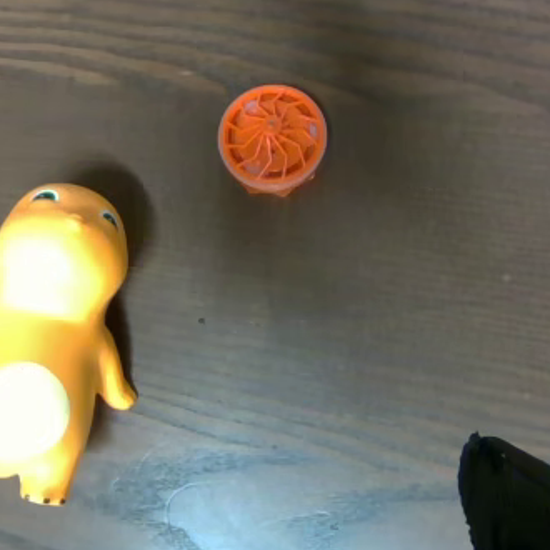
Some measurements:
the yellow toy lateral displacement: 7.2 cm to the left
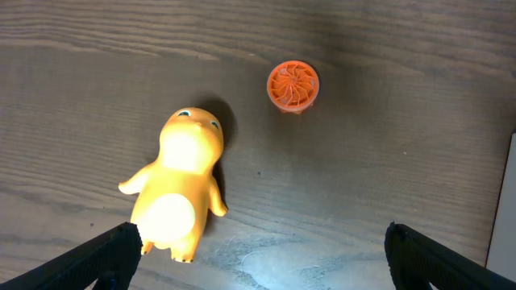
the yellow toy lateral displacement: 7.4 cm to the left
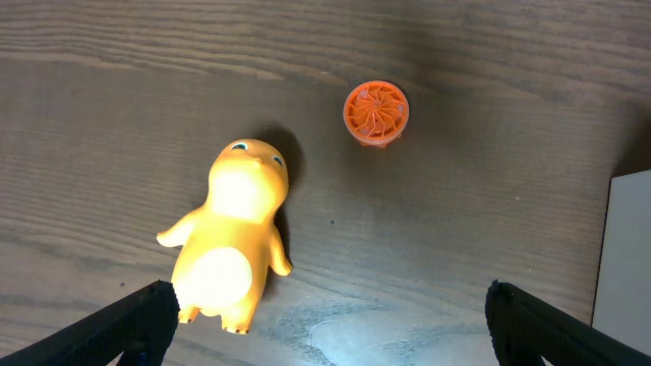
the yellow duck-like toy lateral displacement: 7.0 cm to the left
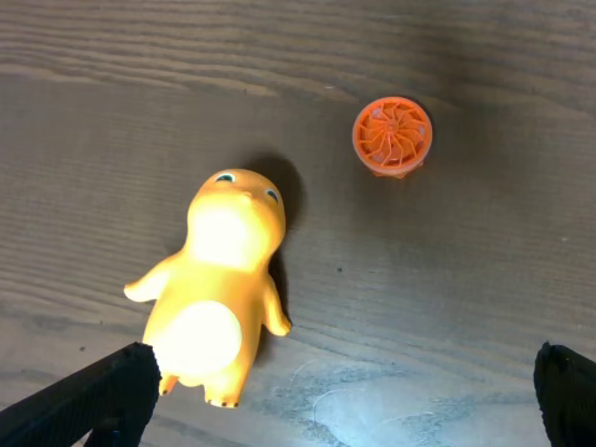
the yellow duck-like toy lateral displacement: 7.4 cm to the left
